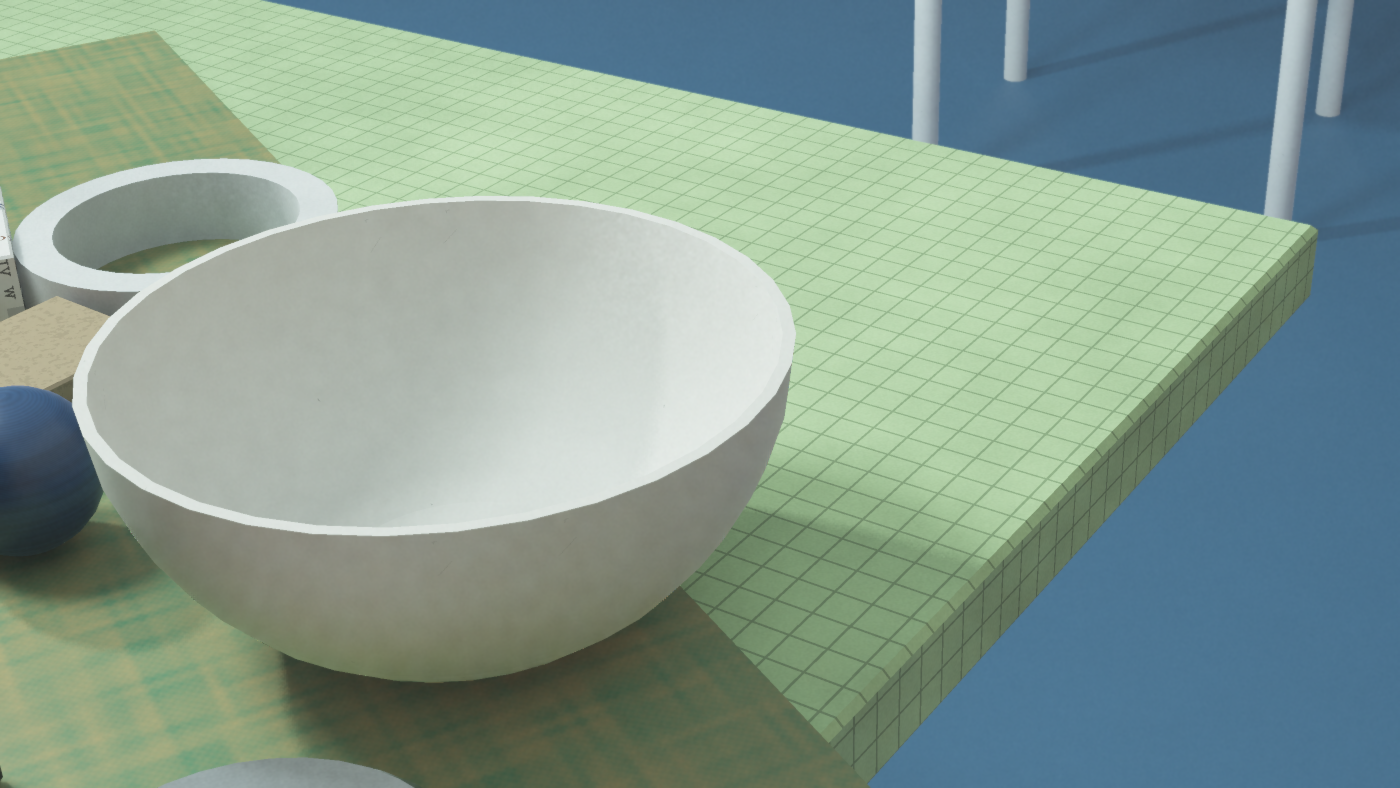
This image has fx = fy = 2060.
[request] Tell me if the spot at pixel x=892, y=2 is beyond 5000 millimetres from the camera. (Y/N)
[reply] N
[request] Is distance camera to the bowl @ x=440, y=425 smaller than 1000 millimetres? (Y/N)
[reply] Y
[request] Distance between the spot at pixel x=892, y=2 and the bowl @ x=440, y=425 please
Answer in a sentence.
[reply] The actual distance between the spot at pixel x=892, y=2 and the bowl @ x=440, y=425 is close to 2390 millimetres.
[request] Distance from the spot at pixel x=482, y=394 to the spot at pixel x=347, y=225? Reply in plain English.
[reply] Straight-line distance, the spot at pixel x=347, y=225 to the spot at pixel x=482, y=394: 57 millimetres.
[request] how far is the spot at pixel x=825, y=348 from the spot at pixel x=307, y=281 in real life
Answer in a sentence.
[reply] The real-world distance between the spot at pixel x=307, y=281 and the spot at pixel x=825, y=348 is approximately 160 millimetres.
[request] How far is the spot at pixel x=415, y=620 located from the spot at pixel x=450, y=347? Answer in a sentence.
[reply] A straight line from the spot at pixel x=415, y=620 to the spot at pixel x=450, y=347 would be 144 millimetres long.
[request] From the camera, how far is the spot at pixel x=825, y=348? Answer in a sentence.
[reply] From the lens, the spot at pixel x=825, y=348 is about 611 millimetres away.
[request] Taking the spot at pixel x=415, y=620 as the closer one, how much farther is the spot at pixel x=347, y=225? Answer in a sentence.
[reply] The depth offset of the spot at pixel x=347, y=225 relative to the spot at pixel x=415, y=620 is 119 millimetres.
